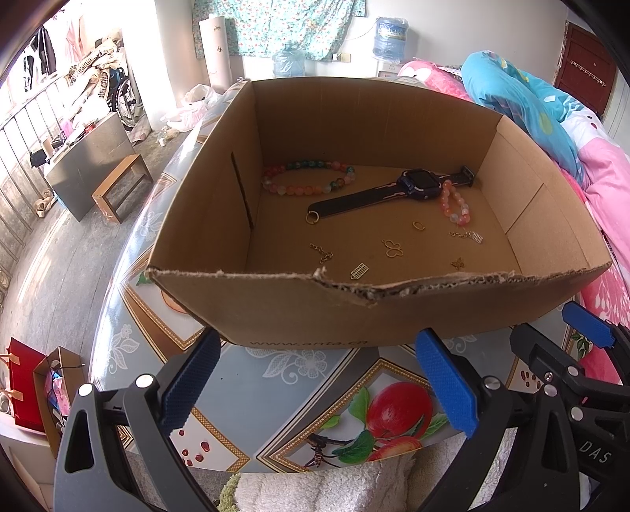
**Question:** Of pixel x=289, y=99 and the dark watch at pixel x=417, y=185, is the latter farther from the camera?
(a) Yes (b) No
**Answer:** (a) Yes

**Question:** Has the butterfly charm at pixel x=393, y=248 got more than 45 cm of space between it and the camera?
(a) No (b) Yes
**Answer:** (a) No

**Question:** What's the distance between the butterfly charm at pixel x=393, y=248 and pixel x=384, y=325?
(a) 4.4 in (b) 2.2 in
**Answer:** (a) 4.4 in

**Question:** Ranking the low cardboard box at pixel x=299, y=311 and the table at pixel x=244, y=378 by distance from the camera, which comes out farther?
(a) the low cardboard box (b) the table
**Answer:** (b) the table

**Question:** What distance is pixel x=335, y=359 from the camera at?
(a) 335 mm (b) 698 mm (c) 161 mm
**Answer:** (c) 161 mm

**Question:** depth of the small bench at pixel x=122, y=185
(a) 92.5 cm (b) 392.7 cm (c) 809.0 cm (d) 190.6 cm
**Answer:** (a) 92.5 cm

